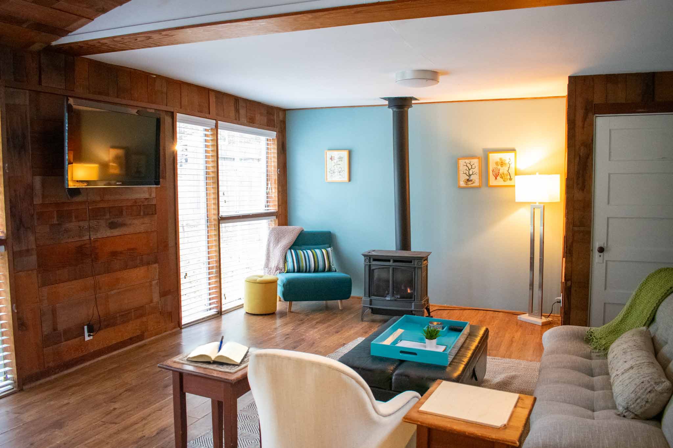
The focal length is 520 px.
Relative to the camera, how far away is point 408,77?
4391 millimetres

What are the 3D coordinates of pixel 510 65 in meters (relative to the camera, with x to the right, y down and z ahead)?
(1.35, -1.24, 4.07)

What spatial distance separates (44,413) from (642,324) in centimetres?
354

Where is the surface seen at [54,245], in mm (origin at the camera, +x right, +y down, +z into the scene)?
(-1983, 155, 3674)

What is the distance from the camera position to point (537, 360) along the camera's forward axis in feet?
13.5

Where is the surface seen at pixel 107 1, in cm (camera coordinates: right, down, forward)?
(-132, -128, 301)

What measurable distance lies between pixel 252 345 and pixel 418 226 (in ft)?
8.25

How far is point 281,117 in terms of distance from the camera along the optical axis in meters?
6.50

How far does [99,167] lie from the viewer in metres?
3.79

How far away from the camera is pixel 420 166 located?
6.01m

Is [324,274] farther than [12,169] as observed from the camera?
Yes

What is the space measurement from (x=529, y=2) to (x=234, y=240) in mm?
4068

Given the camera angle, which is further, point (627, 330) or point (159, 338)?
point (159, 338)

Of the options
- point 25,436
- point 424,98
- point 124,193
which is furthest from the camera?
point 424,98

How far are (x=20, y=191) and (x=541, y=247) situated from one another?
459 cm

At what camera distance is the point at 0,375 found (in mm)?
3453

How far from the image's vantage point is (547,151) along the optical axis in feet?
17.9

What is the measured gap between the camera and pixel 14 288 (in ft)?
11.2

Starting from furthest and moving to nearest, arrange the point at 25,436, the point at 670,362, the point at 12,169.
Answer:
the point at 12,169, the point at 25,436, the point at 670,362

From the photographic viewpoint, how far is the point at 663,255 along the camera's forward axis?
172 inches

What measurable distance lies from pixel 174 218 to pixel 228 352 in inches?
104

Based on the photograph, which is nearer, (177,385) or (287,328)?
(177,385)

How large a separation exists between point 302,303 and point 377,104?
97.3 inches
